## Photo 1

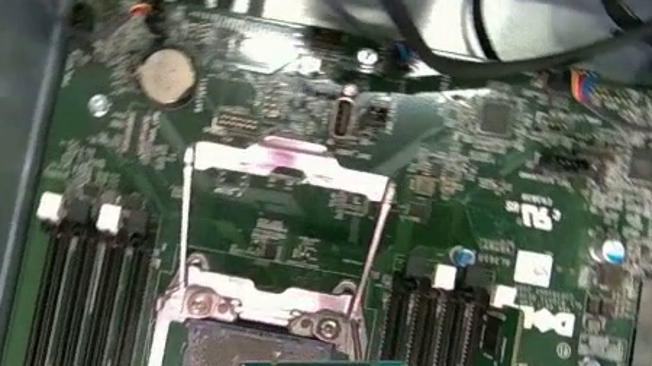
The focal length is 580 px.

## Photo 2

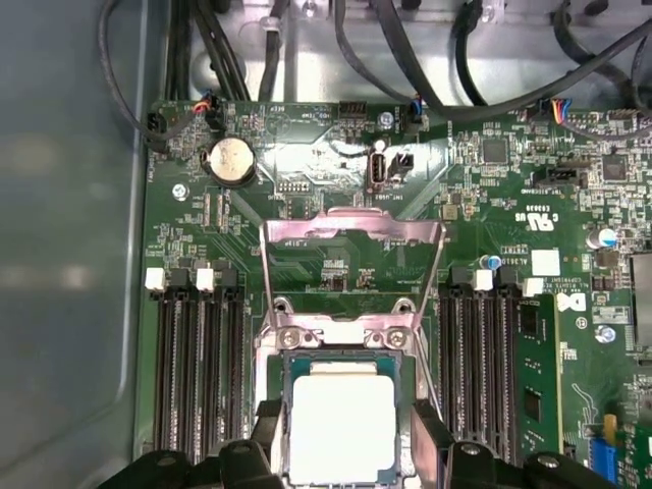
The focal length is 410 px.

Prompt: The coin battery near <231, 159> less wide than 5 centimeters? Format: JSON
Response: {"answer": true}

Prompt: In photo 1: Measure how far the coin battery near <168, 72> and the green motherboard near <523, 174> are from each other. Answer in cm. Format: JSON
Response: {"answer_cm": 13.6}

